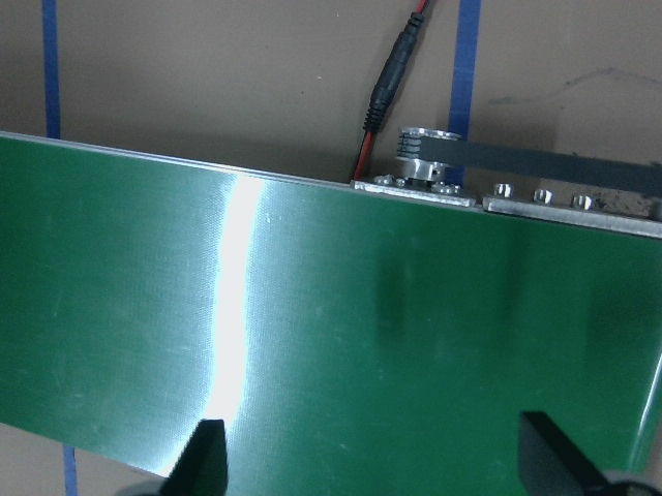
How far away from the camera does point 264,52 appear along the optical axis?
0.257m

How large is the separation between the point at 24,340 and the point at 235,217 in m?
0.134

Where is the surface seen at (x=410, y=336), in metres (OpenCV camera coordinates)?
(0.029, 0.037, 0.191)

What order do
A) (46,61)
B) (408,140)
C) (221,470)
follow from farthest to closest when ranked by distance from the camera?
(46,61)
(408,140)
(221,470)

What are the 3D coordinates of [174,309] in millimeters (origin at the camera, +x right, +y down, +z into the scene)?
(-73, 29, 215)

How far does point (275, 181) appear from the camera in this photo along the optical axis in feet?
0.637

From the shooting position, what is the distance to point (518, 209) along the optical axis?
0.172 metres

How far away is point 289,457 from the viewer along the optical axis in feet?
0.696

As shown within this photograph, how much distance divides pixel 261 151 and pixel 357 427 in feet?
0.501

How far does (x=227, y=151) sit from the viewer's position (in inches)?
10.66

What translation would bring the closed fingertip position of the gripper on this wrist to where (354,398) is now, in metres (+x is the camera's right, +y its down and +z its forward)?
(-0.004, 0.005, 0.041)

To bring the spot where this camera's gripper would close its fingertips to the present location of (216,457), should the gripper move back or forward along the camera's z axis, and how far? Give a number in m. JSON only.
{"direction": "back", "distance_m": 0.026}

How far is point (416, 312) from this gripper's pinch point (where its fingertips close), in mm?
49

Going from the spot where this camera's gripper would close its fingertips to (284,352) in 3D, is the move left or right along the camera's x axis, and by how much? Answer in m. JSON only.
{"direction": "left", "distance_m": 0.033}

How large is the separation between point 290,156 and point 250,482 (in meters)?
0.164

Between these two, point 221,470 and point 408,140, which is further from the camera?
point 408,140

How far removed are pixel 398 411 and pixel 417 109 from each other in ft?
0.480

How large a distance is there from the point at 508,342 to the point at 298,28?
0.187 meters

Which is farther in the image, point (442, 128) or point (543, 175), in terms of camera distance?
point (442, 128)

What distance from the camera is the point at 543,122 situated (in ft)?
0.755

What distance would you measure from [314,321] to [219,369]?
5.1 centimetres

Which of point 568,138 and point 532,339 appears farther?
point 568,138

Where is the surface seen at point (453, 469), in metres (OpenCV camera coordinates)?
(0.048, 0.092, 0.195)

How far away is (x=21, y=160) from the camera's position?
8.78 inches

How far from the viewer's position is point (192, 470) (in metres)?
0.114

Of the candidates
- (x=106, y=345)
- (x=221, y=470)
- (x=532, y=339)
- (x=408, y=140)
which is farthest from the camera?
(x=106, y=345)

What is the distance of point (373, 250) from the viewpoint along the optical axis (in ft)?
0.620
